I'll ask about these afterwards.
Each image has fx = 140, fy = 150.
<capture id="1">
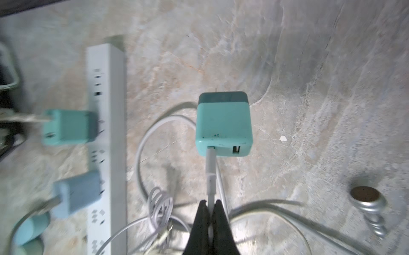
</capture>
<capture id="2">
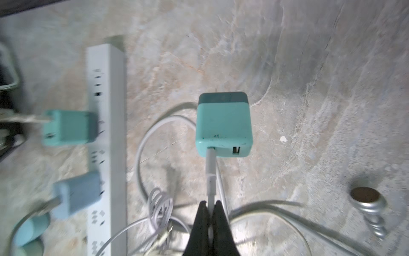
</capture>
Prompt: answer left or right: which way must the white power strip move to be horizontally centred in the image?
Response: right

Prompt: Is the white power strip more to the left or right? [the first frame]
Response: left

